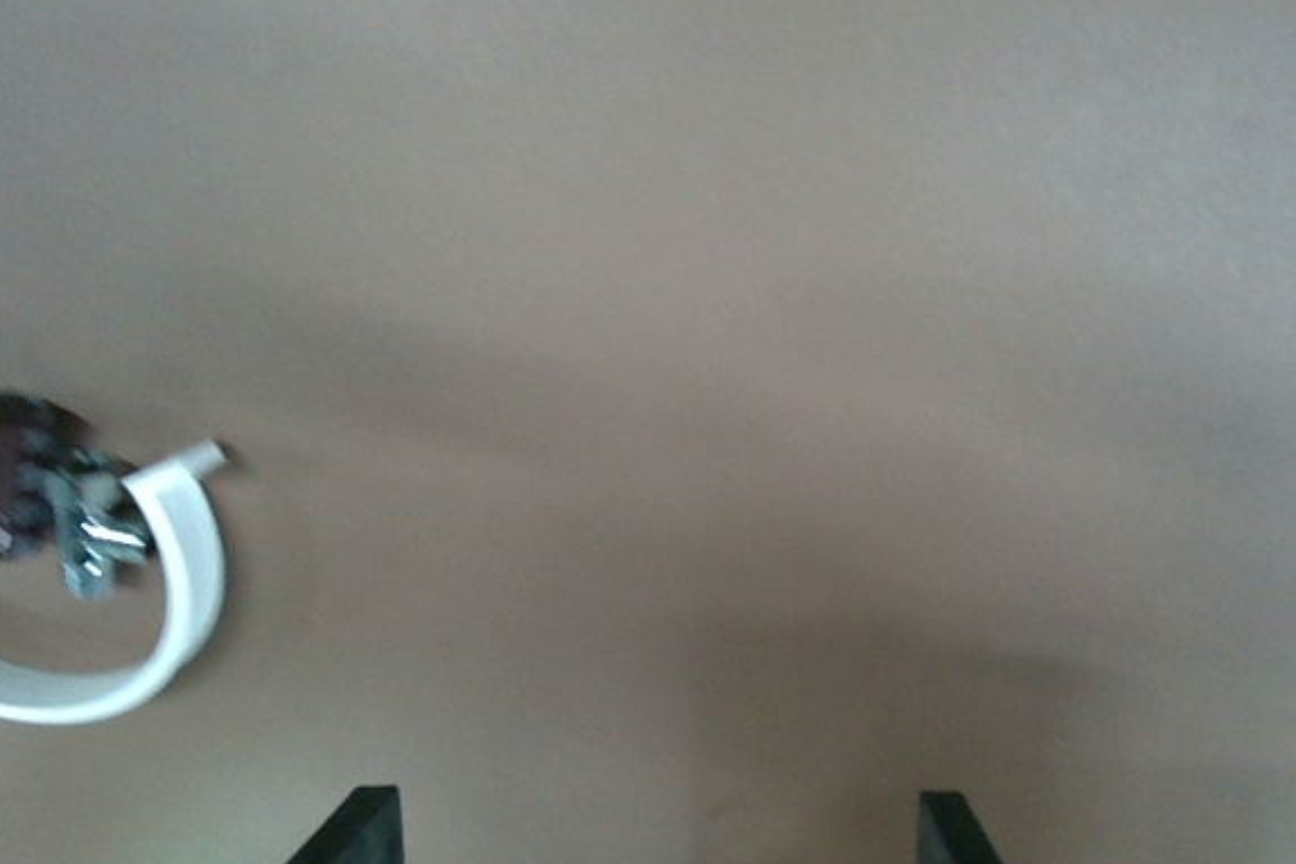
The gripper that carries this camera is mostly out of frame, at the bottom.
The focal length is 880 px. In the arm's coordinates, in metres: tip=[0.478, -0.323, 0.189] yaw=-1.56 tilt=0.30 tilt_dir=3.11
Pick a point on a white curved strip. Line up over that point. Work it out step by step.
White curved strip: pixel (32, 695)
Where the gripper would land: (691, 478)
Error right in the picture ≈ -0.288 m
Error up in the picture ≈ -0.093 m
Picture right, in the arm's axes = (cos(yaw), sin(yaw)) = (cos(-1.56), sin(-1.56)) = (0.011, -1.000)
Picture up, in the arm's axes = (-sin(yaw), cos(yaw)) = (1.000, 0.011)
Move = error right × picture right + error up × picture up = -0.288 × (0.011, -1.000) + (-0.093) × (1.000, 0.011) = (-0.096, 0.287) m
Target = tip + move = (0.478, -0.323) + (-0.096, 0.287) = (0.382, -0.036) m
Length of the move = √((-0.096)² + 0.287²) = 0.303 m
Lined up to begin with (within 0.02 m)? 0.303 ≥ 0.02, so no
